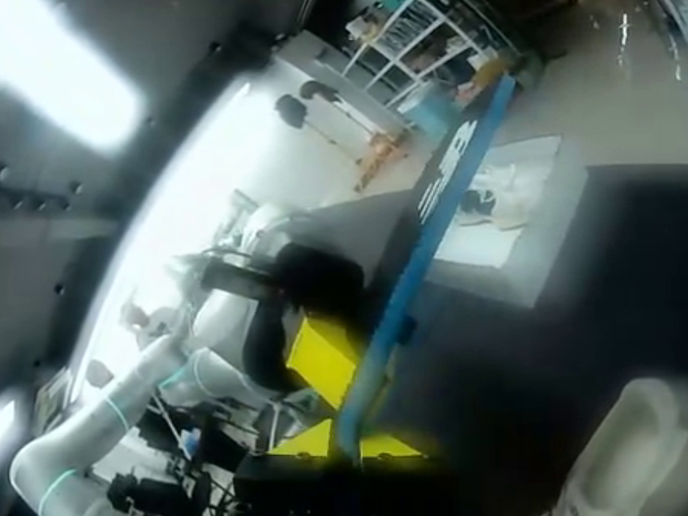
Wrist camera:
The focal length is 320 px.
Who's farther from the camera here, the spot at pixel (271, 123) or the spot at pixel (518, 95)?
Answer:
the spot at pixel (271, 123)
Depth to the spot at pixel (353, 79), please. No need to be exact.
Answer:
4.6 m
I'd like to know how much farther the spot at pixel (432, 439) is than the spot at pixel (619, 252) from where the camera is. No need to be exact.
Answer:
0.1 m
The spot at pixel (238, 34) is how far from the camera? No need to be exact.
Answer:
4.0 m
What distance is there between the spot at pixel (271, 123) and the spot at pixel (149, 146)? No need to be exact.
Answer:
1.8 m
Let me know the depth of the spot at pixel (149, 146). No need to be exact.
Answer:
3.8 m
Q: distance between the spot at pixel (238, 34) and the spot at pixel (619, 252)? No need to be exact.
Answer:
5.4 m
